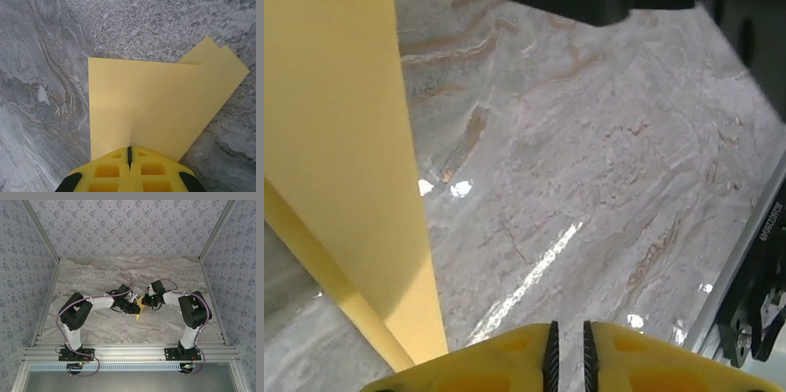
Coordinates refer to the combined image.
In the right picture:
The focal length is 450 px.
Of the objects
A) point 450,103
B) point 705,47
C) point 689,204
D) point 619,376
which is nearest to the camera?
point 619,376

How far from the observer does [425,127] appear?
11.5 centimetres

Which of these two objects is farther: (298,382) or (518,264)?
(518,264)

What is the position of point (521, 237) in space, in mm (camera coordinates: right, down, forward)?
(-1, 14, 148)

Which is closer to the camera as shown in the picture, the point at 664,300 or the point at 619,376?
the point at 619,376

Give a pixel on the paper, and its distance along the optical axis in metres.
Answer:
(309, 109), 0.096 metres

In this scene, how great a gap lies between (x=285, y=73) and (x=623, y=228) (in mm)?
140

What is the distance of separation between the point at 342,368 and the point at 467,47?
0.086 meters

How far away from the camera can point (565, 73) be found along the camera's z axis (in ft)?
0.485

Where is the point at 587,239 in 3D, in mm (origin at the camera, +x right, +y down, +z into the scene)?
(25, 17, 174)

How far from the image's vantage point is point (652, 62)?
18.5 cm

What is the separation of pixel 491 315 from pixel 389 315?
0.120 ft

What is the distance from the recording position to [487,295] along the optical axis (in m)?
0.142

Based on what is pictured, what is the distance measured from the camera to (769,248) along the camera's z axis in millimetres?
330

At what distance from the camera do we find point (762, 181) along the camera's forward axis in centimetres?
32.3

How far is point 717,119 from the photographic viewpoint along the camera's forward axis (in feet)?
0.797

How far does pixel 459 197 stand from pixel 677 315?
17.6 centimetres

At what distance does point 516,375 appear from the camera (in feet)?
0.225
